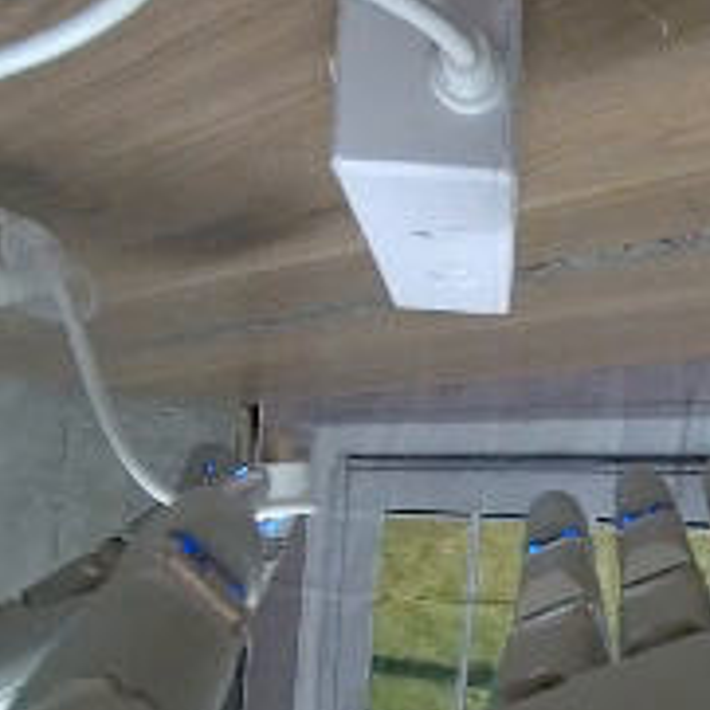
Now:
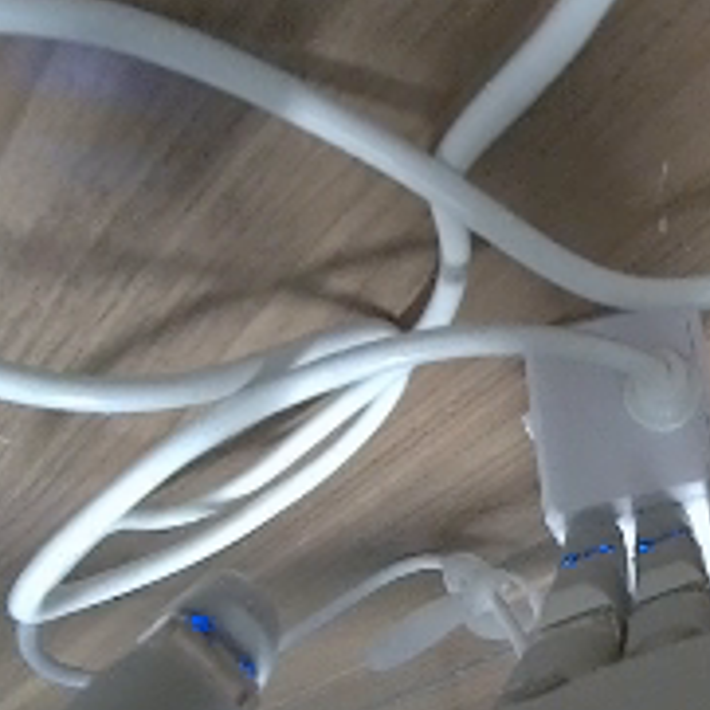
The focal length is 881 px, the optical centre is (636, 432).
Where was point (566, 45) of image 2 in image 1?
out of view
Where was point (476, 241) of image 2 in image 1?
out of view
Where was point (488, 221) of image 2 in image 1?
out of view
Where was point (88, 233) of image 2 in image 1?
out of view
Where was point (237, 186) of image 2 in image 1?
out of view
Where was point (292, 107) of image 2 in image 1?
out of view
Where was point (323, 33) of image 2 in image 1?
out of view
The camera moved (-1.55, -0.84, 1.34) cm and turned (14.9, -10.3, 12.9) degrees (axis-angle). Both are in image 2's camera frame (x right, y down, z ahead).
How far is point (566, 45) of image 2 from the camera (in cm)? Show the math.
Match in image 1: out of view, so can't triangulate
Depth by eye ≈ 9.8 cm
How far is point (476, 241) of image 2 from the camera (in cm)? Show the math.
Match in image 1: out of view, so can't triangulate
Depth by eye ≈ 14.3 cm
